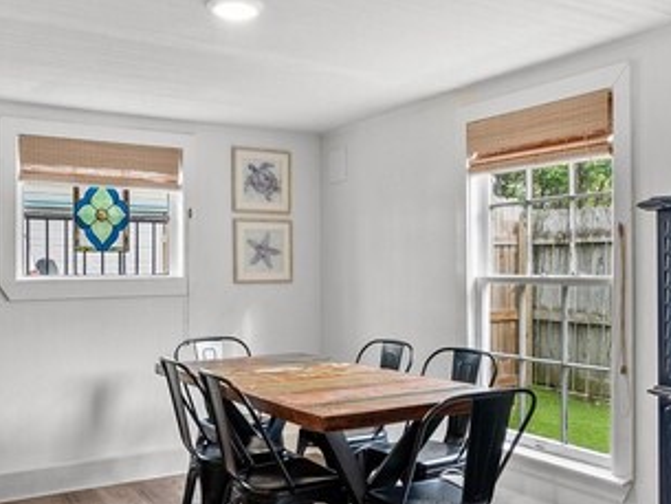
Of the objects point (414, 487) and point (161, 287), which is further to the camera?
point (161, 287)

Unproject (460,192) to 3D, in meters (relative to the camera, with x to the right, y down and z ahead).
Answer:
(0.70, -0.33, 4.22)

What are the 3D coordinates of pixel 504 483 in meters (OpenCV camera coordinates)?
(0.89, 1.21, 3.88)

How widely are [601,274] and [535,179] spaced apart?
0.71 meters

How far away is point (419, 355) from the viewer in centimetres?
450

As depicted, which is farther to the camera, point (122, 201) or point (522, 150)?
point (122, 201)

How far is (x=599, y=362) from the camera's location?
354 cm

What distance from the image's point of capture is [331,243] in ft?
17.8

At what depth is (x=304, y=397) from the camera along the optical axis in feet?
9.53

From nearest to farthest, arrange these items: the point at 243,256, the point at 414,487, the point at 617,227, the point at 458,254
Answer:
1. the point at 414,487
2. the point at 617,227
3. the point at 458,254
4. the point at 243,256

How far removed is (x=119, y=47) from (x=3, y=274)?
5.64ft

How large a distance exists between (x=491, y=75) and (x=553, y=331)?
135cm

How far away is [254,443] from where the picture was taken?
328 centimetres

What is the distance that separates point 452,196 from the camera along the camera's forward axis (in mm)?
4276

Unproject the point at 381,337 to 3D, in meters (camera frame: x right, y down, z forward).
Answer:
(0.30, 0.56, 4.84)

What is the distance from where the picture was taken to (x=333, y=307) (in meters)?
5.38

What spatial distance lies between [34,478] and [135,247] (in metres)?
1.51

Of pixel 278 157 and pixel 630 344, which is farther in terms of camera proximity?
pixel 278 157

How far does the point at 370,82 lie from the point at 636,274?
1.69 m

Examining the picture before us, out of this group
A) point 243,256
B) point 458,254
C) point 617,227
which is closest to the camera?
point 617,227

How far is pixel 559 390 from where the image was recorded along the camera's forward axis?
371 centimetres

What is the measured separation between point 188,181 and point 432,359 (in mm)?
1979

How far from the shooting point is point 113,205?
15.7 ft
